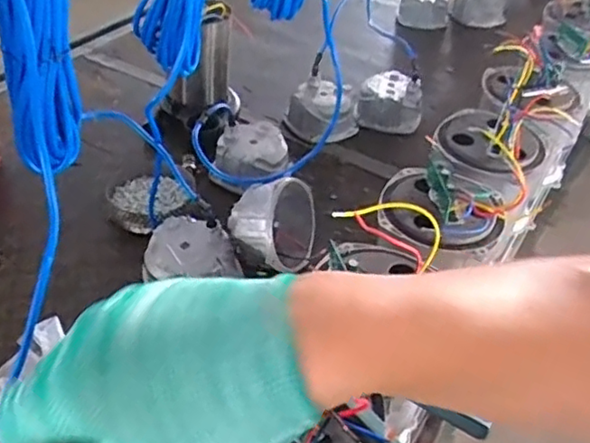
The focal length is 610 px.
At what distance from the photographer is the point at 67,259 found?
92.4 cm

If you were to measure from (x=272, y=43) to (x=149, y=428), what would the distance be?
1478 millimetres

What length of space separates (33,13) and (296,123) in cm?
70.4

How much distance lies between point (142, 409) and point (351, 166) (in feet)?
3.06

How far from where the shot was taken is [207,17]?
1.04m

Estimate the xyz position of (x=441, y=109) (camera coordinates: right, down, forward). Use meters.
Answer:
(0.329, -0.251, 1.373)

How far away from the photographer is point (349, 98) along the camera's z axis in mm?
1186

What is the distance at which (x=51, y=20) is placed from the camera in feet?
1.68

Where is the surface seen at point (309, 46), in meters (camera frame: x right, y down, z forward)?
(0.037, -0.455, 1.578)

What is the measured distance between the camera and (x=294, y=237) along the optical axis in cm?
92.9

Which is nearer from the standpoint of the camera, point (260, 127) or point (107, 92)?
point (260, 127)

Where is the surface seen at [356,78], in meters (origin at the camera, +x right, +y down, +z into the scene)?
(0.145, -0.339, 1.439)

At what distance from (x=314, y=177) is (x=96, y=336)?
0.87 meters

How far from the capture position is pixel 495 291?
273 mm

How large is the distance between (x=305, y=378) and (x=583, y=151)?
2.69 metres

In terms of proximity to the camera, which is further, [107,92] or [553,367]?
[107,92]

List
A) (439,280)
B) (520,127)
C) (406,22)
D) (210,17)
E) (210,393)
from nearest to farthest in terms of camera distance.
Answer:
1. (210,393)
2. (439,280)
3. (520,127)
4. (210,17)
5. (406,22)

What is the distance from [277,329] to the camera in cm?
22.8

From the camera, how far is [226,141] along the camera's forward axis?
1.02m

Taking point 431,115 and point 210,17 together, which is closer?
point 210,17

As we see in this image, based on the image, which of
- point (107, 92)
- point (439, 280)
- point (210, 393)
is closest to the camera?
point (210, 393)

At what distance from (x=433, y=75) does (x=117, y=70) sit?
722mm

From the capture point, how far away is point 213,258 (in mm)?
807
